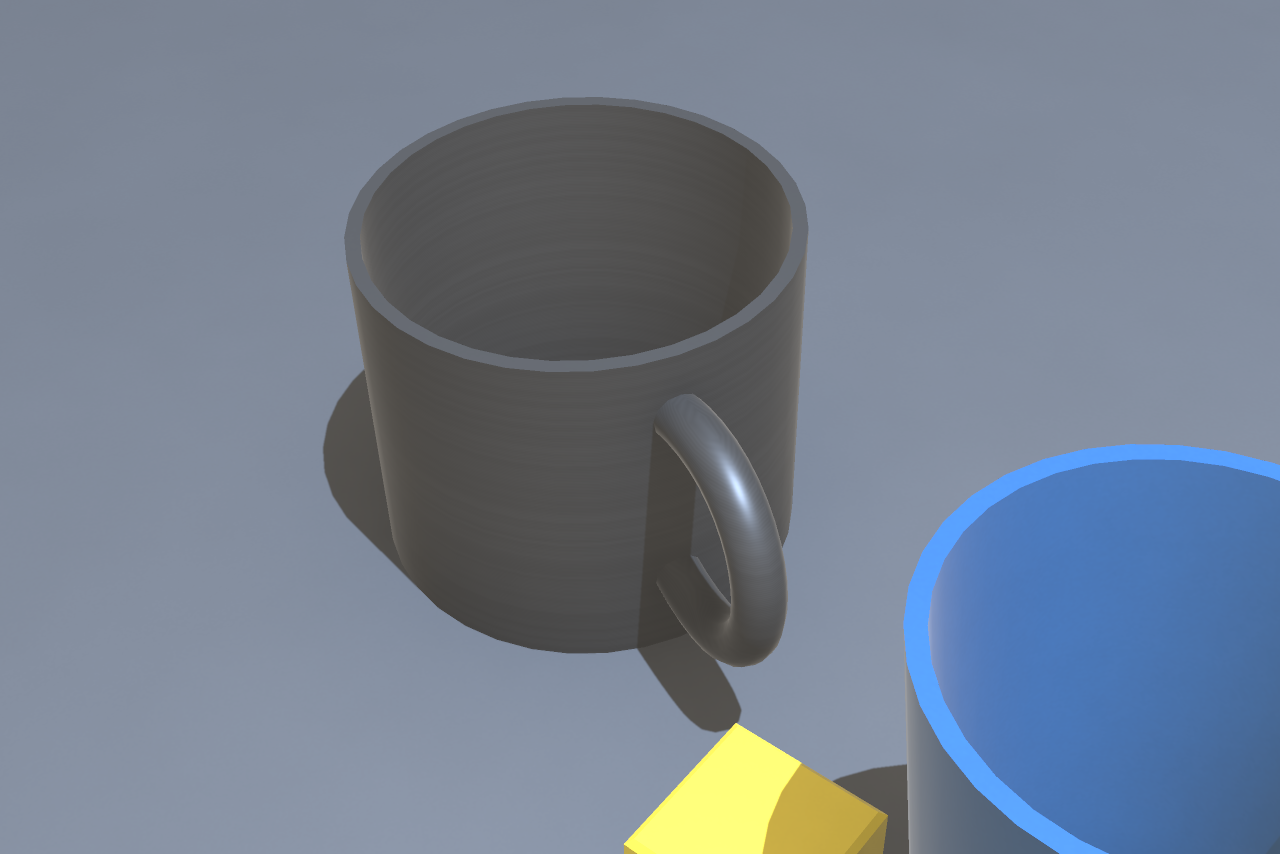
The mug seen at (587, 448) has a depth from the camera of 31.0 cm.
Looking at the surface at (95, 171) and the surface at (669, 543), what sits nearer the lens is the surface at (669, 543).
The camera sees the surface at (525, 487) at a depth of 31.8 cm.
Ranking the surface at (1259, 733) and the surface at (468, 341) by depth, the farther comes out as the surface at (468, 341).
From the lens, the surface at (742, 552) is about 29.2 cm away.
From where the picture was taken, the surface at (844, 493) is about 38.1 cm away.
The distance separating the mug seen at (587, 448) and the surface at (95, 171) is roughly 23.5 cm.
